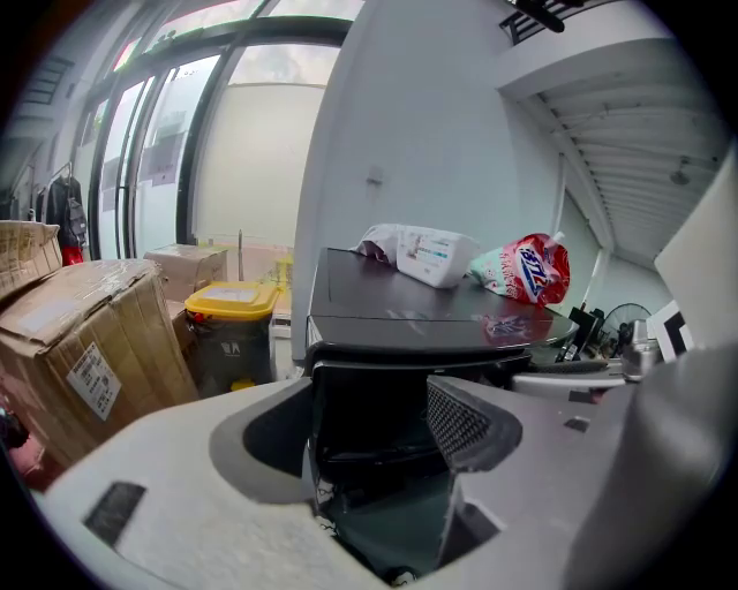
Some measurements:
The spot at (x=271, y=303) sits 0.715 m from the camera.
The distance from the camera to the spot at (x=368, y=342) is 0.102 m.
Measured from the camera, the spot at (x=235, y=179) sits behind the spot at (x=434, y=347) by 0.789 m.
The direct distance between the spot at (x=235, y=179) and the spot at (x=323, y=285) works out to 1.390 m.
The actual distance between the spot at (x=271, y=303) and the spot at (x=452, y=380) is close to 0.793 m.
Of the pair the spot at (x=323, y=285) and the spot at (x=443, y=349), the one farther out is the spot at (x=323, y=285).
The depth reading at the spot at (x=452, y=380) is 0.080 m.
